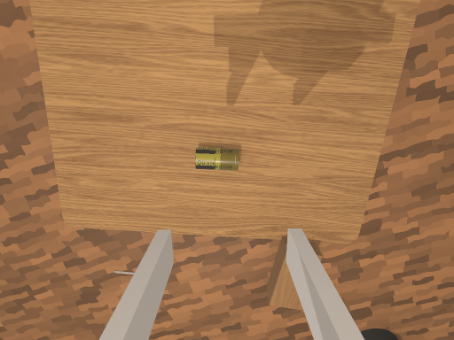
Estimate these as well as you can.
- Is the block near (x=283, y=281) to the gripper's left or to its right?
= right
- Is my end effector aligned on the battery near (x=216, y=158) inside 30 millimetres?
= yes
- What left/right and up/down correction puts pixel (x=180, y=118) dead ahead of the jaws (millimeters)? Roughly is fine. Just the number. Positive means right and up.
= (-57, 42)
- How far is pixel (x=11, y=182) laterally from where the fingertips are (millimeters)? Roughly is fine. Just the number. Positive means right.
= -281
